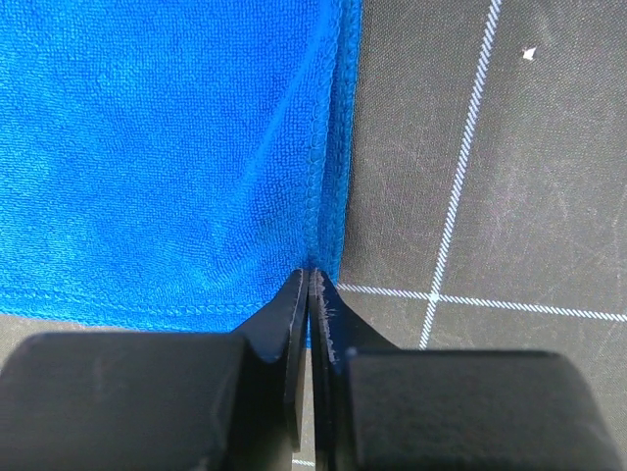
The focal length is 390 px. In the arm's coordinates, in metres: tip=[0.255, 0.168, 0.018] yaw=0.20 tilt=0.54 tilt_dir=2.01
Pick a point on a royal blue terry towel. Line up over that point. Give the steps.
Royal blue terry towel: pixel (174, 132)
Spot straight below the gripper: (309, 275)
Error right in the image ≈ -0.047 m
Error up in the image ≈ 0.054 m
Image right, in the arm's axes = (cos(yaw), sin(yaw)) = (cos(0.20), sin(0.20)) = (0.980, 0.199)
Image up, in the arm's axes = (-sin(yaw), cos(yaw)) = (-0.199, 0.980)
Move = error right × image right + error up × image up = -0.047 × (0.980, 0.199) + 0.054 × (-0.199, 0.980) = (-0.057, 0.044) m
Target = tip + move = (0.255, 0.168) + (-0.057, 0.044) = (0.198, 0.212) m
Length of the move = √((-0.057)² + 0.044²) = 0.072 m
Lined up before the move (within 0.02 m)? 0.072 ≥ 0.02, so no
